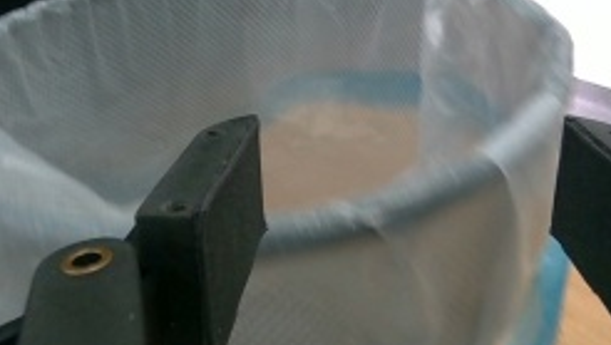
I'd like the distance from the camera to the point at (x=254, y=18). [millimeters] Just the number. 313
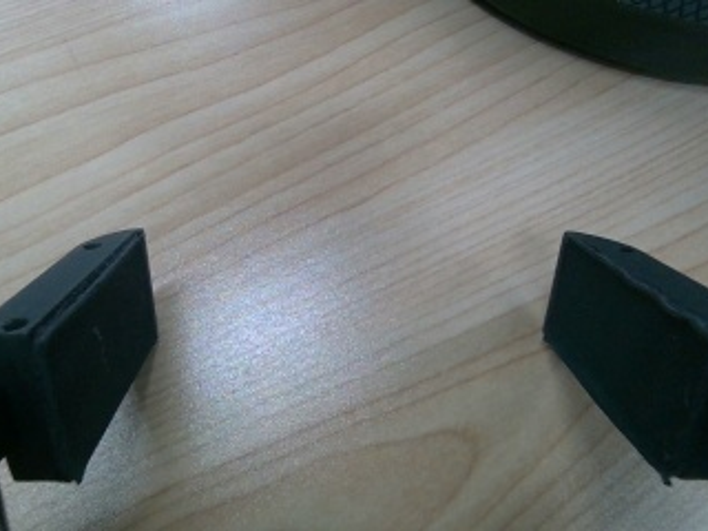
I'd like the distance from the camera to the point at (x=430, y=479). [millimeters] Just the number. 90
